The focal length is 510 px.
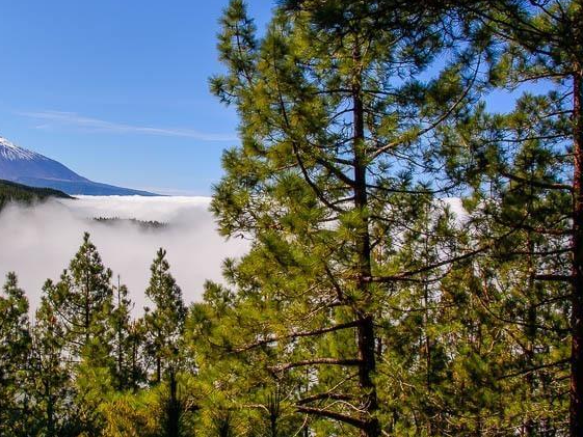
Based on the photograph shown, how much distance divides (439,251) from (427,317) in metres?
1.28

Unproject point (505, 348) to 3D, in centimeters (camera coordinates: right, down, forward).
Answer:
(340, 210, 889)

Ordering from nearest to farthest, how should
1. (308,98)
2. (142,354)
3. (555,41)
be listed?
(555,41) < (308,98) < (142,354)

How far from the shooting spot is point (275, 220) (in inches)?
278

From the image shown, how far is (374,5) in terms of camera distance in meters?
4.93

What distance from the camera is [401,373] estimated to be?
23.0ft

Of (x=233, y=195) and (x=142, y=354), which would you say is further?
(x=142, y=354)

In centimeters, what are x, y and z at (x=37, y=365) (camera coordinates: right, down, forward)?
(-1056, 618, 2017)

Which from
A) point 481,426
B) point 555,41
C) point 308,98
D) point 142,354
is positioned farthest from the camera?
point 142,354

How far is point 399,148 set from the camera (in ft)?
23.2

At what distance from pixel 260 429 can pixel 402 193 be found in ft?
12.3

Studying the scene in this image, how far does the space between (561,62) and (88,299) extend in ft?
82.3

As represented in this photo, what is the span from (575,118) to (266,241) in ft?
15.8

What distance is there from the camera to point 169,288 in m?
28.3

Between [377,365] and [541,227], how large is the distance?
289cm

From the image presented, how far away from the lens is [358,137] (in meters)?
7.05

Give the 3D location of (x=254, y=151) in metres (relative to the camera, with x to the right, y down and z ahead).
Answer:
(-0.53, -0.93, 7.05)

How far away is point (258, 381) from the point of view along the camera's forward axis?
23.7 ft

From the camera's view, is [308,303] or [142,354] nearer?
[308,303]

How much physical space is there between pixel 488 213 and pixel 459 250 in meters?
0.62

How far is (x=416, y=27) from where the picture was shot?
208 inches

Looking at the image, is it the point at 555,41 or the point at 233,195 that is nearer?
the point at 555,41

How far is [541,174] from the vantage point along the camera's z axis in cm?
781
